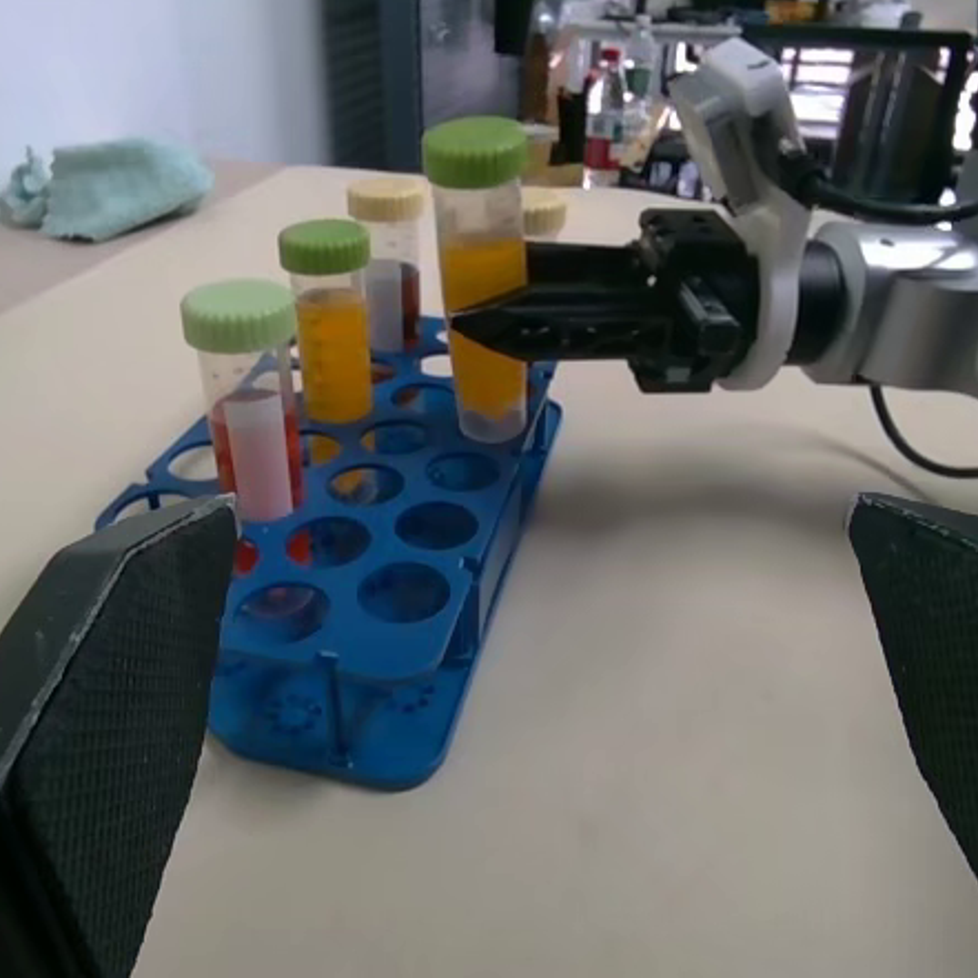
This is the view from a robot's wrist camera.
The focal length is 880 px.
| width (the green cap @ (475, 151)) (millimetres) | 32 |
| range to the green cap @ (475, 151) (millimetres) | 269 |
